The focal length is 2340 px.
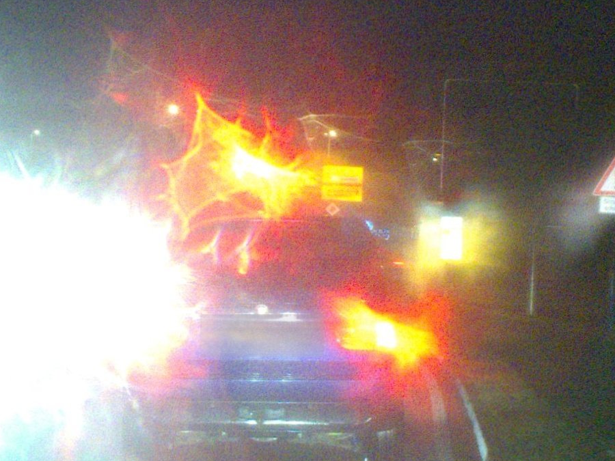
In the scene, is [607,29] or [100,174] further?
[607,29]

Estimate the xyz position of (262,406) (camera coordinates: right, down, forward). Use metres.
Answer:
(-0.26, 1.03, 13.73)

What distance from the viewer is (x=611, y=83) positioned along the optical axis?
42558 mm

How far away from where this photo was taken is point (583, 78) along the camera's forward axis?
5286 centimetres

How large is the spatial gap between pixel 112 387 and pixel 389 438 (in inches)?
65.8

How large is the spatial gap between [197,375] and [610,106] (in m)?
29.6

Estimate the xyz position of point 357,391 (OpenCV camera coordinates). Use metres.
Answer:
(0.29, 0.95, 13.82)

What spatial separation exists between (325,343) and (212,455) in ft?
3.14

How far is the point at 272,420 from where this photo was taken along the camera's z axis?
1376 centimetres

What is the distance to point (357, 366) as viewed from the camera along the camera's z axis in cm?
1384

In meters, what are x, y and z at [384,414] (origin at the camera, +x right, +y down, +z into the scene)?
(0.45, 1.08, 13.85)

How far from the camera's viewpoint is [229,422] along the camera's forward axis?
13793 mm

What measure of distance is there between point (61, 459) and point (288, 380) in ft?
10.3

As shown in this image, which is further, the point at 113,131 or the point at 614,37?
the point at 614,37

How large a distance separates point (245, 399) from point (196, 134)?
158 cm

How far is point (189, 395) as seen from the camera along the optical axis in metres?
13.8

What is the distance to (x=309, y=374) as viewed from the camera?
543 inches

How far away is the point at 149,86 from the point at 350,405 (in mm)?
2214

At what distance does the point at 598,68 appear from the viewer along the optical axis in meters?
42.5

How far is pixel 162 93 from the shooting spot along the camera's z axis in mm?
13704

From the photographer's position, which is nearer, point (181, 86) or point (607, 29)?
point (181, 86)
